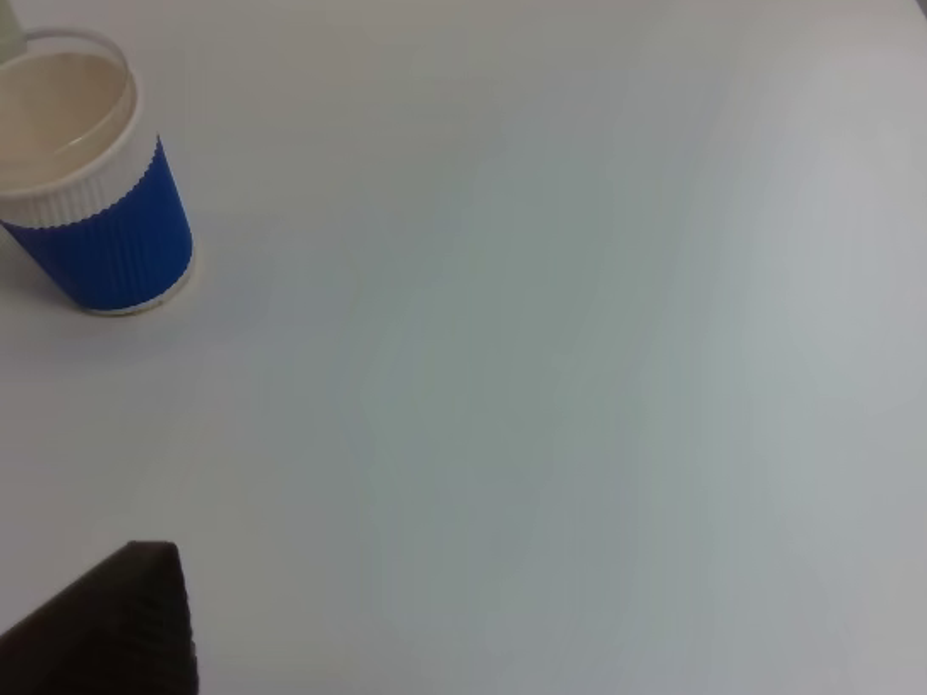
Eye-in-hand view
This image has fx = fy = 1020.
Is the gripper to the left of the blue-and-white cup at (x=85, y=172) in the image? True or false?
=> false
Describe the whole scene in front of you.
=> You are looking down at a smooth, pale surface that is mostly bare. A white cup with a blue ridged band stands at the upper left, partly cut off by the edge of the view. A dark shape, probably part of your gripper, fills the lower left corner.
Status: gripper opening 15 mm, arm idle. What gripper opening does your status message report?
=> The reported gripper opening is 15 mm.
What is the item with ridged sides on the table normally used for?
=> It is normally used for holding a drink.
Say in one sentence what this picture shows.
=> It shows a mostly empty pale tabletop with a blue and white cup at the upper left and a dark shape at the lower left.
